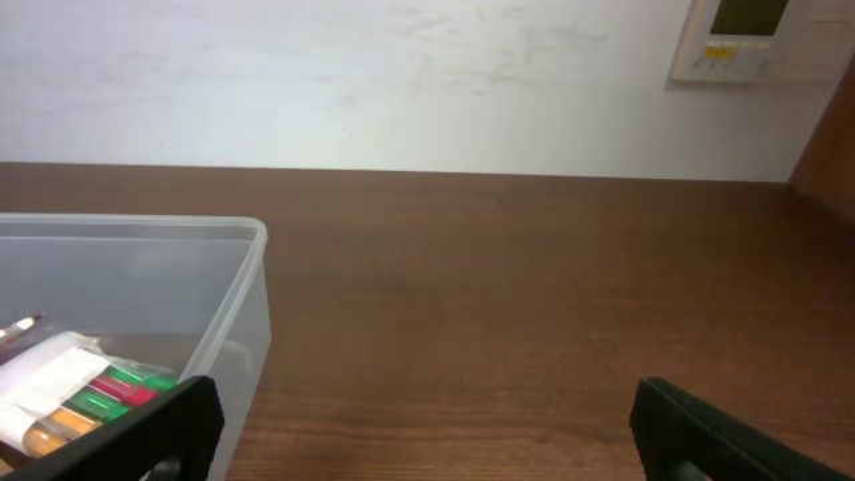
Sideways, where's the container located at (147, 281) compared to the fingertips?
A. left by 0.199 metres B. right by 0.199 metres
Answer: A
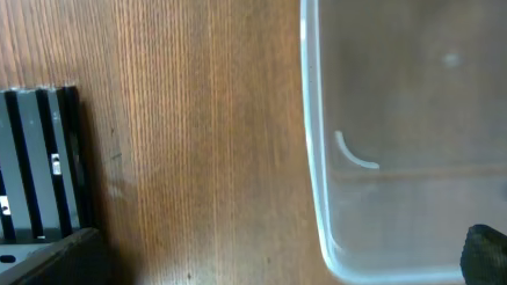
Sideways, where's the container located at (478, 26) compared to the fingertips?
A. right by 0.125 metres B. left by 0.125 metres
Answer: A
